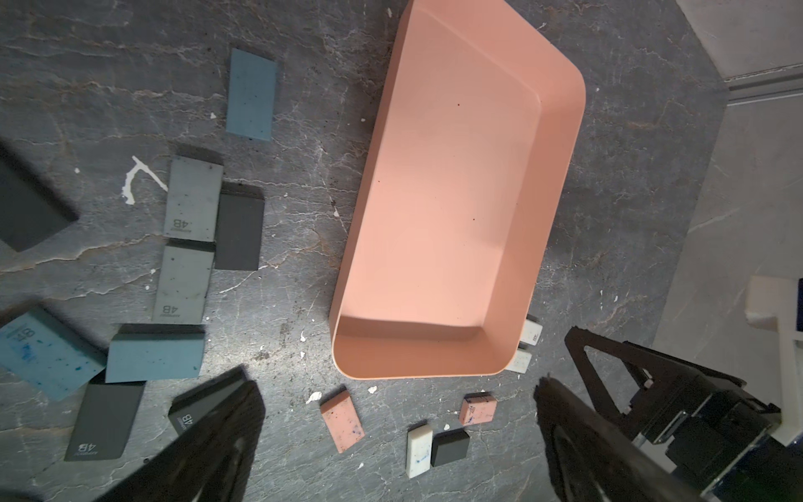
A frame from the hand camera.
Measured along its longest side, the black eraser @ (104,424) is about 4 centimetres.
